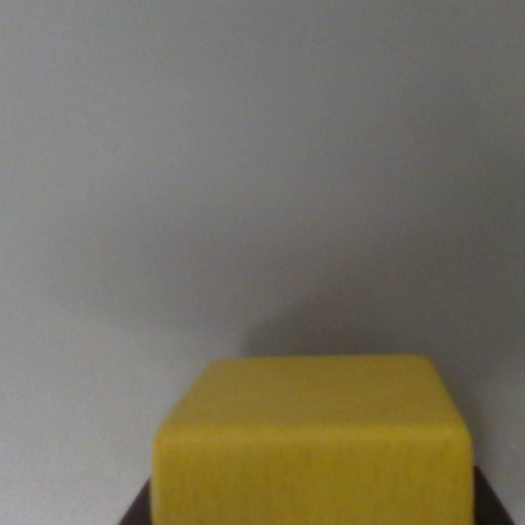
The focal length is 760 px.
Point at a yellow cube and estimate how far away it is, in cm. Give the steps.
Position in the image: (301, 440)
Endpoints: (154, 440), (470, 440)
Apparent size = 470 - 154 = 316 px
Actual size ~ 4.3 cm
Depth = focal length * actual size / apparent size = 760 * 4.3 / 316 = 10.3 cm
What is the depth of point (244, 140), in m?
0.155
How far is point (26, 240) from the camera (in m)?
0.159
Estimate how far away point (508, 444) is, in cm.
15.7
